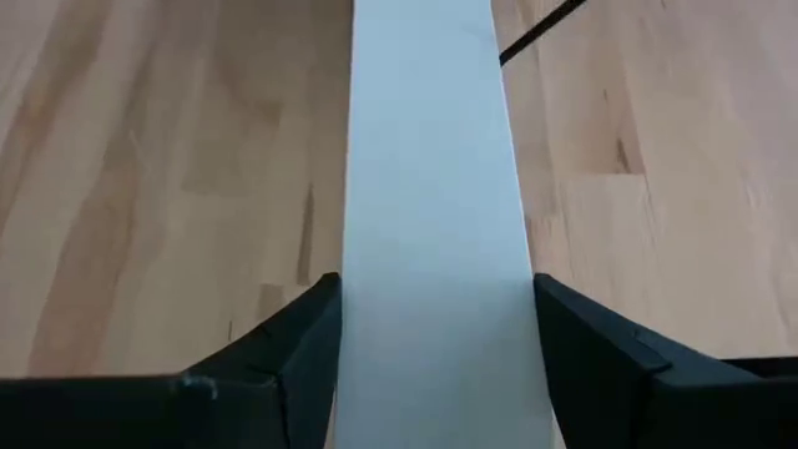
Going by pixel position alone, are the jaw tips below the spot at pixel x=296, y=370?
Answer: No.
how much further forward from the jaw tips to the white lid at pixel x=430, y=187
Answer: 1.7 centimeters.
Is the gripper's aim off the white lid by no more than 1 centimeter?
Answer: No.
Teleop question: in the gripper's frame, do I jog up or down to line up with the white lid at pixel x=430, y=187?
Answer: Up.
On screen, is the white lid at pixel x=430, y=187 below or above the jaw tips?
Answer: Above.
